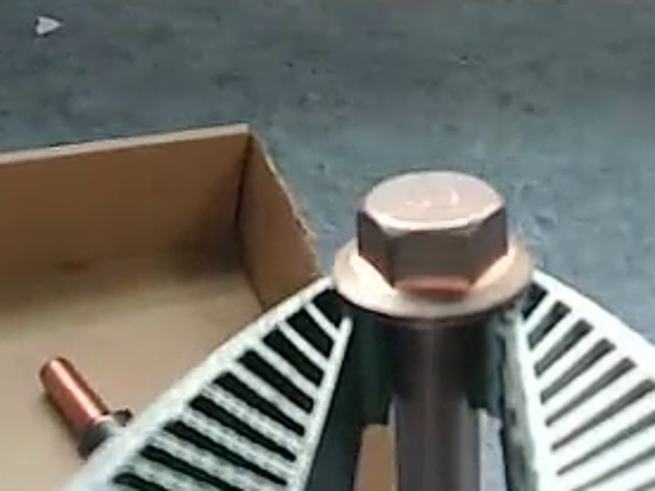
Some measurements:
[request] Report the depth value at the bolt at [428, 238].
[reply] 118mm
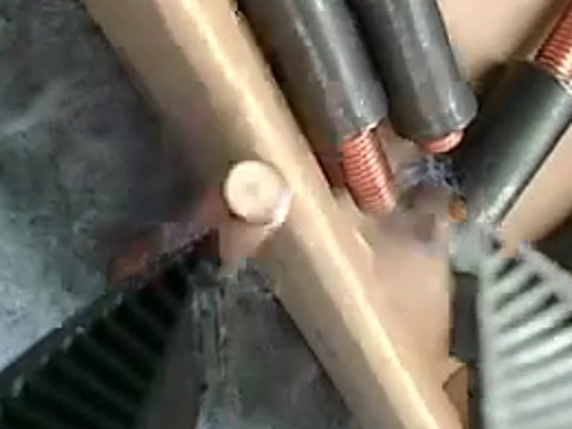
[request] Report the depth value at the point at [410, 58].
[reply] 179mm
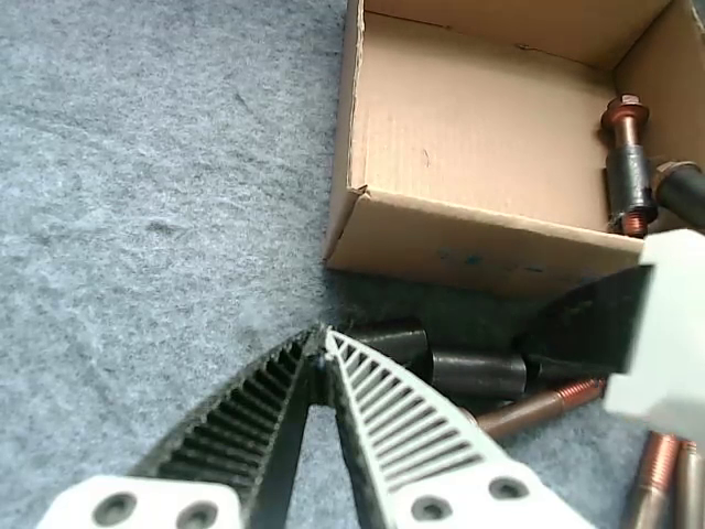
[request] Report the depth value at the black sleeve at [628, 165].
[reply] 221mm
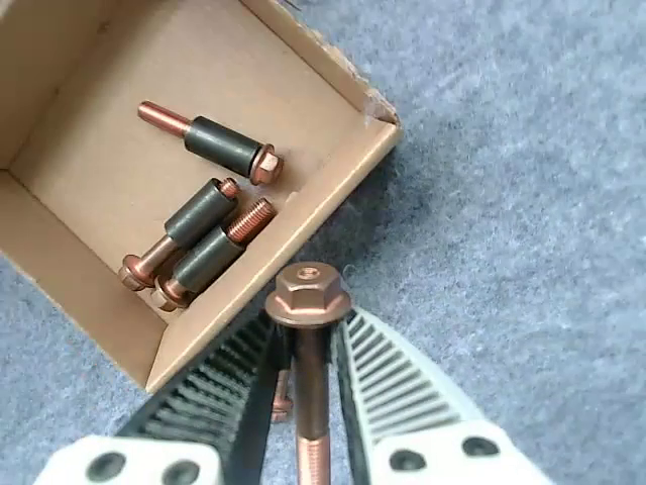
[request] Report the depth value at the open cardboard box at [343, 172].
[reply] 176mm
